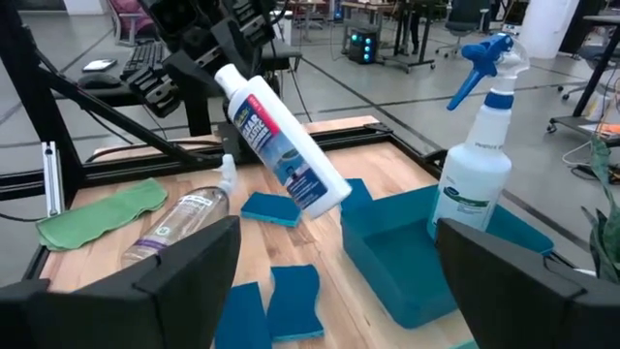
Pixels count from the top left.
Operator: If the camera photo were rotated 180 degrees, which side of the spray bottle at pixel [479, 165] would the blue sponge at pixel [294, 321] appear on: left or right?
Robot: Right.
Operator: Suppose a light puff of air blows the white bottle at pixel [292, 155] slightly toward the camera's right. Do the white bottle at pixel [292, 155] and the spray bottle at pixel [479, 165] end up further apart or closer together?
Robot: Closer together.
